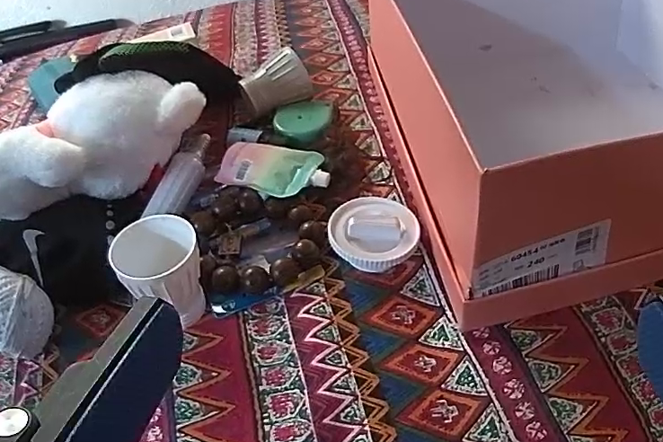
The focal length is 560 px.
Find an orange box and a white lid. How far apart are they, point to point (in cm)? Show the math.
Orange box: pixel (524, 65), depth ≈ 62.6 cm
White lid: pixel (369, 231), depth ≈ 39.6 cm
Offset across the image ≈ 22.4 cm
Depth offset = 62.6 - 39.6 = 23.0 cm
Total distance = √(offset across the image² + depth offset²) = √(22.4² + 23.0²) = 32.1 cm
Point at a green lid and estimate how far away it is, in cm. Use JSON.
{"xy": [304, 121], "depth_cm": 52.2}
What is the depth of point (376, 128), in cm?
52.8
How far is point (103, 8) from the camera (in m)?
0.842
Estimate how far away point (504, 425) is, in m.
0.287
